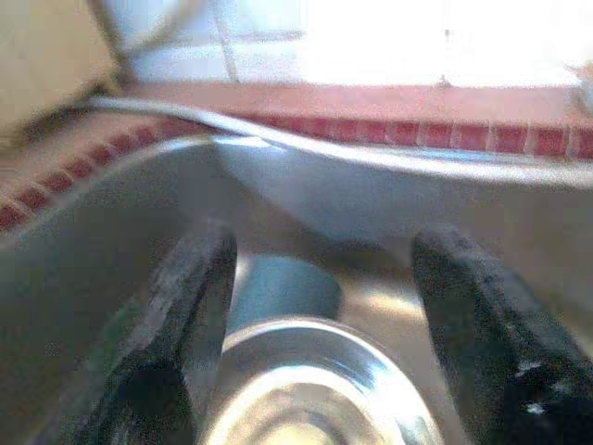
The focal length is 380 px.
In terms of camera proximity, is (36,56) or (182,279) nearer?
(182,279)

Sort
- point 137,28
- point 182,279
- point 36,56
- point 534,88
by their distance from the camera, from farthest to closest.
point 137,28, point 36,56, point 534,88, point 182,279

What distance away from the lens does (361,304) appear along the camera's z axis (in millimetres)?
293

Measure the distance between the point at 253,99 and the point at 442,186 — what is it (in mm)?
168

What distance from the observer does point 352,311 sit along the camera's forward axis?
29.2 centimetres

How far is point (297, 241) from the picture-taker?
0.302 meters

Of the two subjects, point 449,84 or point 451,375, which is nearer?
point 451,375

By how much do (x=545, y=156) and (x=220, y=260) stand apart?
0.183 m

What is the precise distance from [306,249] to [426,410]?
0.160 m

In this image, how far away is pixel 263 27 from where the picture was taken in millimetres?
302

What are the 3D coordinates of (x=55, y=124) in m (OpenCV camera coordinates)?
(-0.203, -0.078, 0.316)

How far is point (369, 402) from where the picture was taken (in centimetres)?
18.2

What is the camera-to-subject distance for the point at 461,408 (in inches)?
2.85

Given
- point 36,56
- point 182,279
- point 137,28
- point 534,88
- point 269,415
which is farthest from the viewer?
point 137,28

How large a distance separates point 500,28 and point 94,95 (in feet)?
1.074

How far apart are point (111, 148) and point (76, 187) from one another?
0.134 feet

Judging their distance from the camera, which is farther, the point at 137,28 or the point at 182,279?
the point at 137,28

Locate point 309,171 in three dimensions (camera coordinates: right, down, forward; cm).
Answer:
(0.9, -3.1, 25.1)

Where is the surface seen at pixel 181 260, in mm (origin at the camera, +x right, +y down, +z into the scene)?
(-23, 9, 74)

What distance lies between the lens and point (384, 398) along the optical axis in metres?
0.176

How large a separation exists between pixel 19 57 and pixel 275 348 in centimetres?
28.0

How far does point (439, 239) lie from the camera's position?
0.088 metres

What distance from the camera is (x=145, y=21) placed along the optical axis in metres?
0.343
